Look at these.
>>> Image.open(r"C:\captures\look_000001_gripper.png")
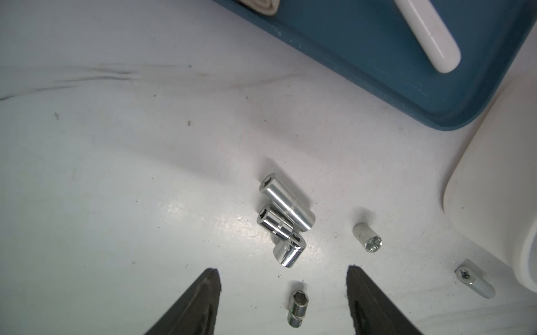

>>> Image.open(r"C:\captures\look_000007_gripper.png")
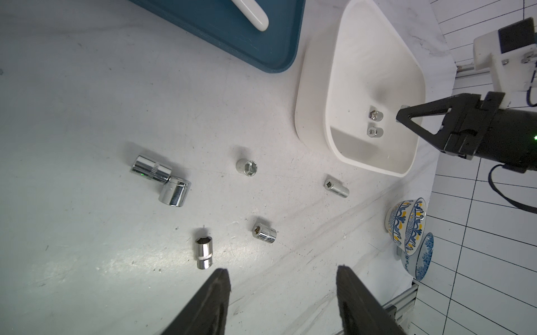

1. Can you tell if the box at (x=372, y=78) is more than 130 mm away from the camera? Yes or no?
Yes
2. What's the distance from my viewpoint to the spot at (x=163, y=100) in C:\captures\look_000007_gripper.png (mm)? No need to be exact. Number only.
155
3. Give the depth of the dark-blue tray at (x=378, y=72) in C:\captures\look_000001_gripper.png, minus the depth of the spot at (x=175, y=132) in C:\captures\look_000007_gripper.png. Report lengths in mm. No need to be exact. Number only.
-31
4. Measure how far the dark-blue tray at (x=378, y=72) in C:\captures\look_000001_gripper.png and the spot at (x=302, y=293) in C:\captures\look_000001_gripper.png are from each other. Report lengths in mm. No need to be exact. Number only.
185
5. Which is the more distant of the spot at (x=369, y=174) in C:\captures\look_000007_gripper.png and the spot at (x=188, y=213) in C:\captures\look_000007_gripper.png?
spot at (x=369, y=174) in C:\captures\look_000007_gripper.png
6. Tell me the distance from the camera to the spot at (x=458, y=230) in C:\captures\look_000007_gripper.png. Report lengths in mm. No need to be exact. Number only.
592
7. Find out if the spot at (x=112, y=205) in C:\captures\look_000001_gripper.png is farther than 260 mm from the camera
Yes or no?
No
